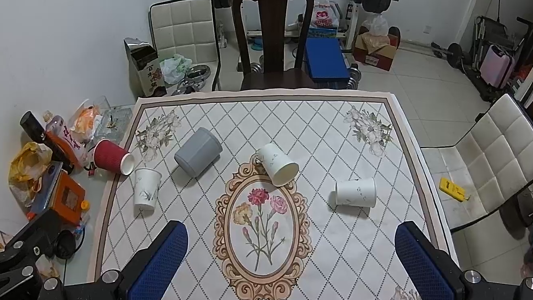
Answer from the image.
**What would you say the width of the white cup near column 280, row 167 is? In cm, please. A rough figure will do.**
approx. 6 centimeters

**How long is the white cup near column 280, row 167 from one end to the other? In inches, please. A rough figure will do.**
approx. 4 inches

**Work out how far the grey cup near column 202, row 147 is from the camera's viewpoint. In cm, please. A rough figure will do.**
approx. 57 centimeters

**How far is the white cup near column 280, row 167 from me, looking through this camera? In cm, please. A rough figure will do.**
approx. 55 centimeters

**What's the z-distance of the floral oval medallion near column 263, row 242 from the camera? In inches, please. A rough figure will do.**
approx. 20 inches

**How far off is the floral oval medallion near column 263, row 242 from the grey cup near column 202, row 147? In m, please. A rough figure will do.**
approx. 0.26 meters

